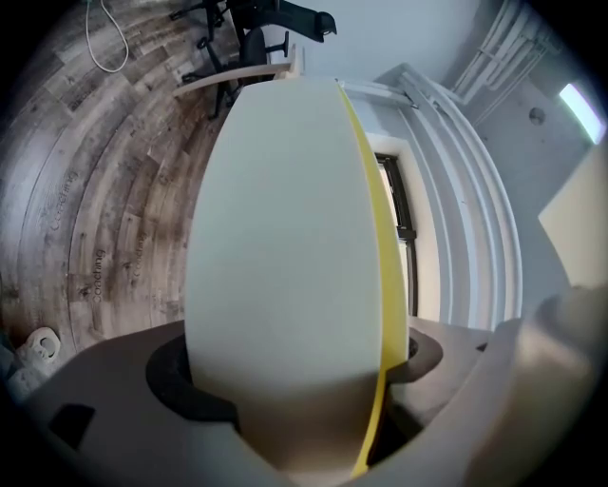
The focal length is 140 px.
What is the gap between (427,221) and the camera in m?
0.976

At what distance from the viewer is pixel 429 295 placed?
2.978ft

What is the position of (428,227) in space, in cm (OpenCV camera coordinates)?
(103.4, -11.8, 95.6)

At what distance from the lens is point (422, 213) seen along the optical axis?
1.028m

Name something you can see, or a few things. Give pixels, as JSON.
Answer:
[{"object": "folder", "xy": [284, 238]}]

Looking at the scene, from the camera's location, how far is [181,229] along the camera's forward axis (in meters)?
0.811

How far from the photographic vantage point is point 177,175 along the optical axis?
2.292ft

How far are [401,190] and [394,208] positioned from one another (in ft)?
0.760

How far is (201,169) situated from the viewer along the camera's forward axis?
911 millimetres

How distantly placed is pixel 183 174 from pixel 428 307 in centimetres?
209.7

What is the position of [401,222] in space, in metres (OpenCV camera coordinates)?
(0.922, -0.188, 1.188)

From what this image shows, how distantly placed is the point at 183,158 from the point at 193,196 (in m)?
0.279

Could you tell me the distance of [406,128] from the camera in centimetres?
112.1

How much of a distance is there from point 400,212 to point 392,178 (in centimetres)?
39.2

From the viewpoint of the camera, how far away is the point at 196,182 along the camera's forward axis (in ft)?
2.885
